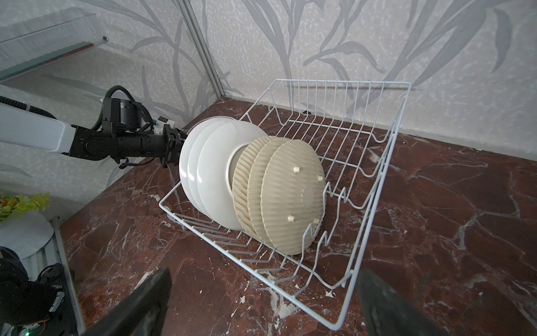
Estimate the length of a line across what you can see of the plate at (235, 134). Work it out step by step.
Physical size ≈ 17.7 cm
Edge pixels: (213, 219), (239, 121)
Apparent size = sqrt((239 - 213)^2 + (219 - 121)^2) = 101 px
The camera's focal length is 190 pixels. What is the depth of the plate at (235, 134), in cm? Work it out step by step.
Distance = focal length * physical size / apparent size = 190 * 17.7 / 101 = 33.3 cm
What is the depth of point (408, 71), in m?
0.42
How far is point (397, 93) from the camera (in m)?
0.46
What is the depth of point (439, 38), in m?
0.36
